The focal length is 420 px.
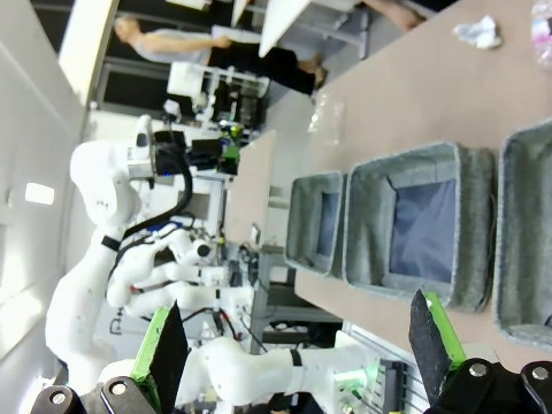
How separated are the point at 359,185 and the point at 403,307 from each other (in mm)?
232

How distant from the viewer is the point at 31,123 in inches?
131.78

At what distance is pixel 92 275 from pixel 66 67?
519.9cm

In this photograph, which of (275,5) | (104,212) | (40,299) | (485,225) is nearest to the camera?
(485,225)

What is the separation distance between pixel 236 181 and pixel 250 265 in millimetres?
654

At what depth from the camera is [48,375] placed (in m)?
4.395

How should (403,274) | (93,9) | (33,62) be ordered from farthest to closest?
1. (93,9)
2. (33,62)
3. (403,274)

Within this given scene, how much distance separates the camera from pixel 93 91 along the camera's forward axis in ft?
17.342

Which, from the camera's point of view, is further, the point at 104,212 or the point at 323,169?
the point at 323,169

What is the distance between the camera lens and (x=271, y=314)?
2074mm

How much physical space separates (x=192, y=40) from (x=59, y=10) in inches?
131.81

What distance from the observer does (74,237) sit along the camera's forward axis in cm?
517.3

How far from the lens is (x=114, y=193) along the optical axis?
81.2 centimetres

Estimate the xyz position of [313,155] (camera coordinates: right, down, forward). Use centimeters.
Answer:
(10.6, -14.4, 118.6)

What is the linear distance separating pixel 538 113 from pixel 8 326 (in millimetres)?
3981

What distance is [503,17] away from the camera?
514 mm

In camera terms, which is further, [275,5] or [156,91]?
[156,91]

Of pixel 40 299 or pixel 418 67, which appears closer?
pixel 418 67

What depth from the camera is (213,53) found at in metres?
2.955

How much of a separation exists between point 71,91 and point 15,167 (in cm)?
175.4

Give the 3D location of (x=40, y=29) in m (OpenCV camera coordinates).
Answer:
(-2.066, -1.549, 3.072)

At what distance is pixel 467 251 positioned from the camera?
1.606ft

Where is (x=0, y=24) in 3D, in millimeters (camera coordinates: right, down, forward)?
(-1919, -1258, 2295)
